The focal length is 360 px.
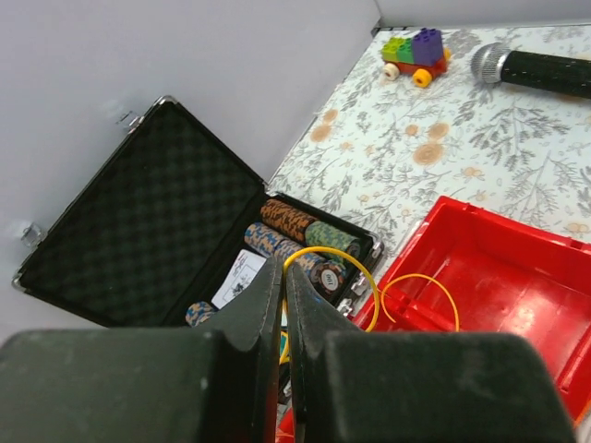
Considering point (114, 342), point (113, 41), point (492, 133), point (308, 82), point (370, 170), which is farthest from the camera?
point (308, 82)

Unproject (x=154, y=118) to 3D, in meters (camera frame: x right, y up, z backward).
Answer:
(-0.172, 0.137, -0.465)

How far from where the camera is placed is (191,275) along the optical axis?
0.55 metres

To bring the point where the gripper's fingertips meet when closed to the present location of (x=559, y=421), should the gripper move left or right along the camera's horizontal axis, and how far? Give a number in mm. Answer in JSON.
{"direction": "right", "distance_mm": 23}

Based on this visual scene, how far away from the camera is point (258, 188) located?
22.53 inches

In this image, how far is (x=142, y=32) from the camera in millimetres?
453

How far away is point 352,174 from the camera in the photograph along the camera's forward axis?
0.55 meters

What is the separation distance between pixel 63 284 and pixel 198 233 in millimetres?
184

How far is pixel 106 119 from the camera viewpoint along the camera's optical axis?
18.05 inches

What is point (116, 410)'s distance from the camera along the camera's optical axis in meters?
0.03

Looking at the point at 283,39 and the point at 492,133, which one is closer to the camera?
the point at 492,133

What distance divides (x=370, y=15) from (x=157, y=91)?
46.0 cm

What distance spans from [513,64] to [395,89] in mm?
180

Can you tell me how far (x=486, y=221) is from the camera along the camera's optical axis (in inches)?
13.47

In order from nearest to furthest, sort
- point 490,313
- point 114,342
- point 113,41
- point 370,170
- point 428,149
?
point 114,342
point 490,313
point 113,41
point 428,149
point 370,170

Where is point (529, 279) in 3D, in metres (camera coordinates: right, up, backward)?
(0.245, -0.055, -0.364)

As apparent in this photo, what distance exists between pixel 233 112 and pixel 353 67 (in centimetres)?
28.0

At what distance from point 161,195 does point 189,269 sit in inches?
4.75

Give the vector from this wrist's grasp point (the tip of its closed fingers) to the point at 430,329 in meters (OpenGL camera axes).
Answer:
(0.126, -0.074, -0.166)

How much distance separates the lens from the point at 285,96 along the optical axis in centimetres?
63.2

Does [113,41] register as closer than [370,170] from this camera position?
Yes

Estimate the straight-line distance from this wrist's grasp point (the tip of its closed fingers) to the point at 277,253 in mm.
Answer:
344

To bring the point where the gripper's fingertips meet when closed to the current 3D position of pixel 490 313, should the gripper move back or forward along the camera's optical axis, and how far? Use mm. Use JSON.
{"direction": "forward", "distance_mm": 218}

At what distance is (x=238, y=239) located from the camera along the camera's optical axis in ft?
1.83

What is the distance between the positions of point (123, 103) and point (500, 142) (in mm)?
486

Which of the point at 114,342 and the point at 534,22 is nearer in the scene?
the point at 114,342

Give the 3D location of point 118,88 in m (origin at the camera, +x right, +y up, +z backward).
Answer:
(-0.215, 0.174, -0.456)
